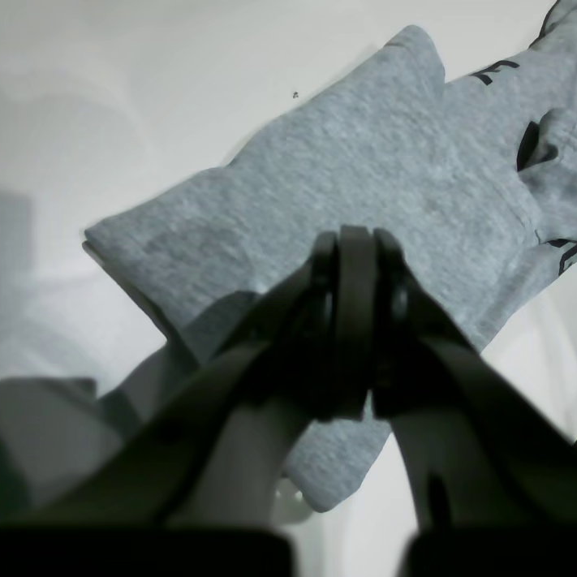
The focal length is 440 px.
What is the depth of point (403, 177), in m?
0.27
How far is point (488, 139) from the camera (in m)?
0.31
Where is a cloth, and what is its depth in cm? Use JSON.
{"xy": [517, 163], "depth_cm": 32.2}
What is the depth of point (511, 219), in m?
0.31
